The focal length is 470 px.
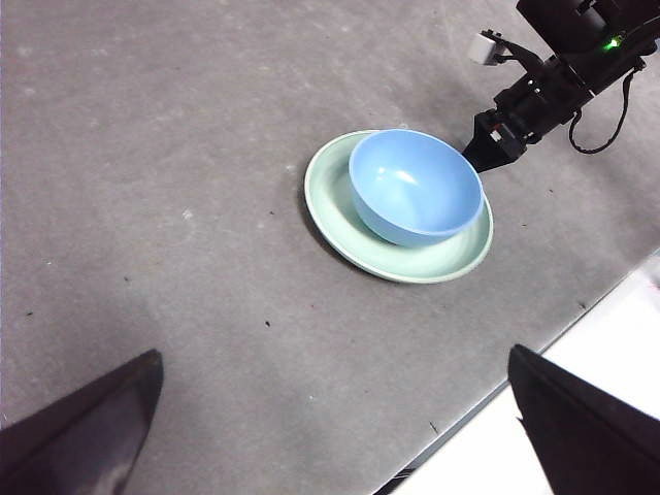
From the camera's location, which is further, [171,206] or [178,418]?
[171,206]

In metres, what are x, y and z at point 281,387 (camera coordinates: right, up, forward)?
(-0.045, -0.110, 0.369)

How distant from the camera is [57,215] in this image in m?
0.417

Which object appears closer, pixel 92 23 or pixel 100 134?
pixel 100 134

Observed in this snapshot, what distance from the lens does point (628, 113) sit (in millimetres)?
719

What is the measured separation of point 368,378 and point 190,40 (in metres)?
0.480

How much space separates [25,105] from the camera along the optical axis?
48.3cm

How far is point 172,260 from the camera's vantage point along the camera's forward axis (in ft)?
1.355

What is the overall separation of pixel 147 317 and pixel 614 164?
23.94 inches

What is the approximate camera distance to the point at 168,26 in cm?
60.9

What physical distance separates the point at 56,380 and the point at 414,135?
0.384m

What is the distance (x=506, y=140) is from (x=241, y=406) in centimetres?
37.1

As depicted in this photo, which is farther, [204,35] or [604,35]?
[204,35]

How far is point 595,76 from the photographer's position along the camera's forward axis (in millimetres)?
429

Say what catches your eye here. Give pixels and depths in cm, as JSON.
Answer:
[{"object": "desk", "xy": [156, 155], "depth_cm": 48.0}]

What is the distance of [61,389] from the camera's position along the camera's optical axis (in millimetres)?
336

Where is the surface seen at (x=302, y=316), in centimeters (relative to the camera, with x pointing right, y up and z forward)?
(-3.1, -5.9, 40.7)

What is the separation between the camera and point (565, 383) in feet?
0.320
